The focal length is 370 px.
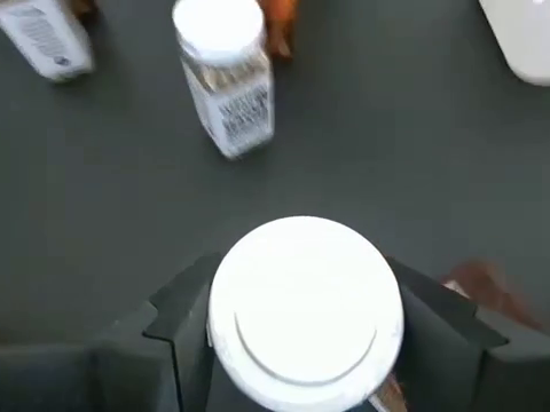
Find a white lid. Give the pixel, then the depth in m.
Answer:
(304,300), 0.087 m

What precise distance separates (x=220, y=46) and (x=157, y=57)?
0.16 metres

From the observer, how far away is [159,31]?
0.34 metres

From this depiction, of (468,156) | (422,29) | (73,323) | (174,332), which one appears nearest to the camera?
(174,332)

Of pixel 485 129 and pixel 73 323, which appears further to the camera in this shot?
pixel 485 129

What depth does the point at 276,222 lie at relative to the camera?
99 mm

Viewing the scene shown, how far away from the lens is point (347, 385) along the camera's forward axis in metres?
0.08

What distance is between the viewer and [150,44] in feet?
1.09

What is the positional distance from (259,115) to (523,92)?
0.22 metres

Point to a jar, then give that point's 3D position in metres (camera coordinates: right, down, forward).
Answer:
(227, 74), at (-0.027, -0.073, 0.205)

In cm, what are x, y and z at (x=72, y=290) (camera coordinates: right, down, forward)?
(-13.6, 5.6, 24.4)

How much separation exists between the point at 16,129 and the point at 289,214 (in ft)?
0.77

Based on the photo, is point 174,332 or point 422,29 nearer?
point 174,332

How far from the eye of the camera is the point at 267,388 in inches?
3.17

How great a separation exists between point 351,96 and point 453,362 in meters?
0.27

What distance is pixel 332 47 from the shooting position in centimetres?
32.8

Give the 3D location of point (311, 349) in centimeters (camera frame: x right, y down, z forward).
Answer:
(0.8, 3.2, 8.1)

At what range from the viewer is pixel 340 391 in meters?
0.08

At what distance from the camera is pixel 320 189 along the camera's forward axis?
0.27 meters
